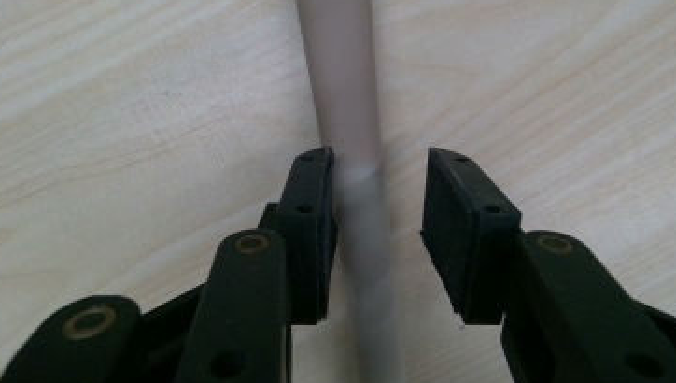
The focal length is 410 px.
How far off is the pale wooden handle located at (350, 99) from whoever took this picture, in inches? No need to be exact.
4in.
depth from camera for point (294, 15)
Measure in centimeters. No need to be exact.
13cm.
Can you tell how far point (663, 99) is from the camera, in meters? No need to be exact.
0.12m.
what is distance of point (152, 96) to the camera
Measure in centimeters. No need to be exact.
13cm.
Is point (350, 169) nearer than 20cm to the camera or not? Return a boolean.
True
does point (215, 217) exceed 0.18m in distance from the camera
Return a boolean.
False
